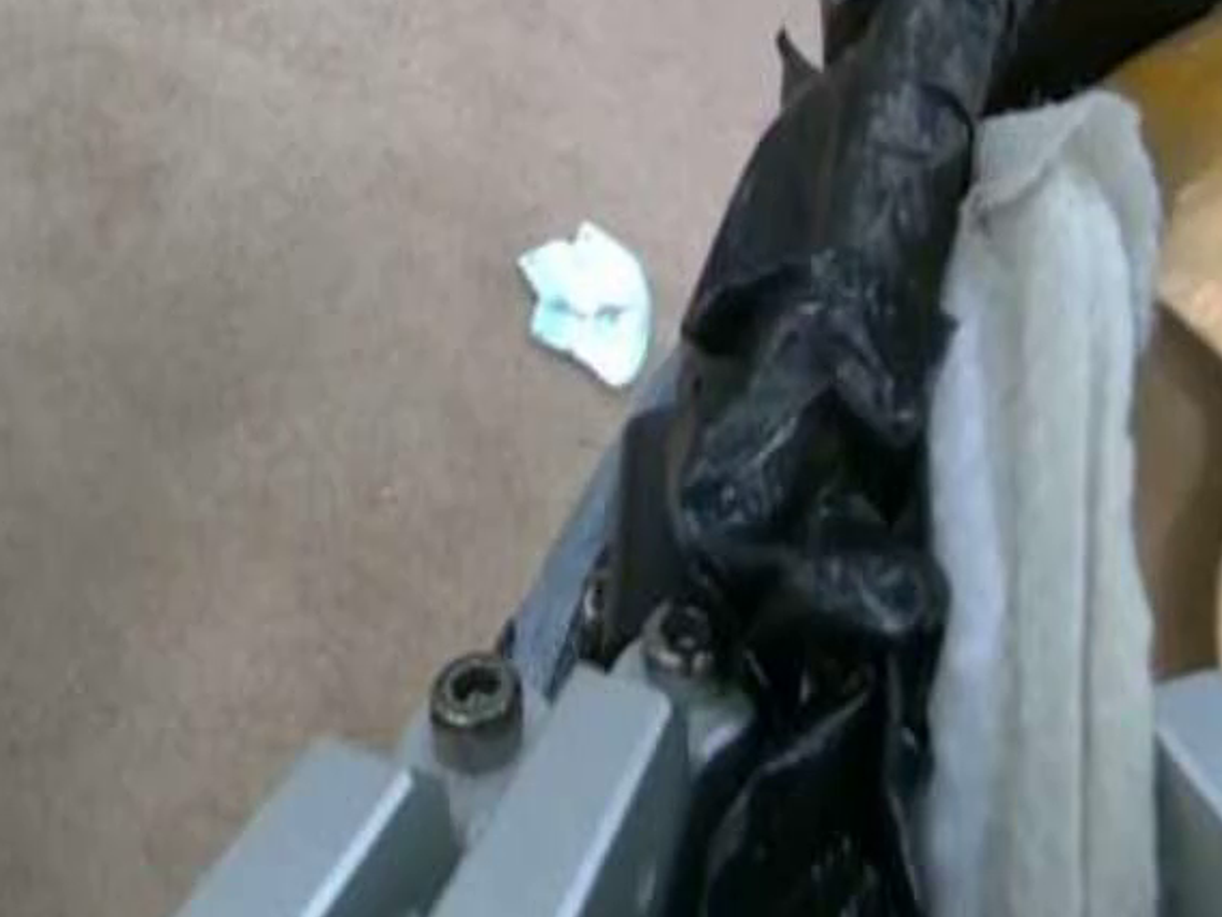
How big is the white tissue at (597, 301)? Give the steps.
Real span ≈ 10.9 cm
Endpoints: (523, 256), (648, 333)
Span in the image = √((648 − 523)² + (333 − 256)²) = 147 px
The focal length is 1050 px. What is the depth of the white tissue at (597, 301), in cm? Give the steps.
Depth = focal length × real span ÷ span in the image = 1050 × 10.9 ÷ 147 = 77.9 cm
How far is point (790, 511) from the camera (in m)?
0.101
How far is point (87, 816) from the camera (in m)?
0.509
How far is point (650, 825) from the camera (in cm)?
8.8
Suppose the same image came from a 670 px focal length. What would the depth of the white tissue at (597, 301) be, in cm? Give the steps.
Depth = focal length × real span ÷ span in the image = 670 × 10.9 ÷ 147 = 49.7 cm
